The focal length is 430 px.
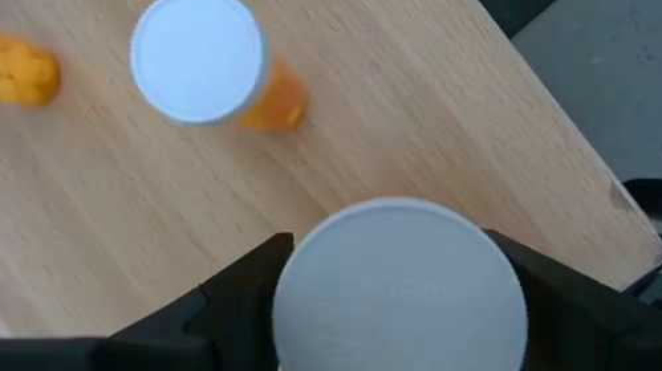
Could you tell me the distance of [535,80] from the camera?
134mm

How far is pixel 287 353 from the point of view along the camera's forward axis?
3.10 inches

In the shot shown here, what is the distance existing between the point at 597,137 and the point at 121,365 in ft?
3.873

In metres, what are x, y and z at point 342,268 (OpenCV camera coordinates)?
(0.002, 0.015, 0.077)

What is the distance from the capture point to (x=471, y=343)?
0.075 m

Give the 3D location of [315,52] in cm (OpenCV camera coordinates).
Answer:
(-0.5, -4.4, 14.2)

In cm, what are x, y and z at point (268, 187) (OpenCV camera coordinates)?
(-2.1, 0.1, 14.6)

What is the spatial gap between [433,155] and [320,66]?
0.047 metres

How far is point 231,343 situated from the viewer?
0.217ft

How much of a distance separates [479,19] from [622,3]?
3.727ft

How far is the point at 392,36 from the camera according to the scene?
5.45 inches

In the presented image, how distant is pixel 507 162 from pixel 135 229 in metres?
0.128

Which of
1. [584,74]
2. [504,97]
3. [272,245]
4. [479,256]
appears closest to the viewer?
[479,256]

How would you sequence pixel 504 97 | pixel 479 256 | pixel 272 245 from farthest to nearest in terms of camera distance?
pixel 504 97
pixel 272 245
pixel 479 256

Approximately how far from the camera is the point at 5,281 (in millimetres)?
160

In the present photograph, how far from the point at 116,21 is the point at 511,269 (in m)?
0.148

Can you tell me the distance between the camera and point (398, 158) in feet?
0.462

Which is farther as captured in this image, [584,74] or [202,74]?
[584,74]

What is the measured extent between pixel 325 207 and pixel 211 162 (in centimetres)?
4.2

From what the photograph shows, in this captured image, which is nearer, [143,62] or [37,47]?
[143,62]

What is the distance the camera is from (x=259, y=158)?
146 mm

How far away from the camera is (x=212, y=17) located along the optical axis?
0.270ft

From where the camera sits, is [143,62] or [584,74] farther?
[584,74]
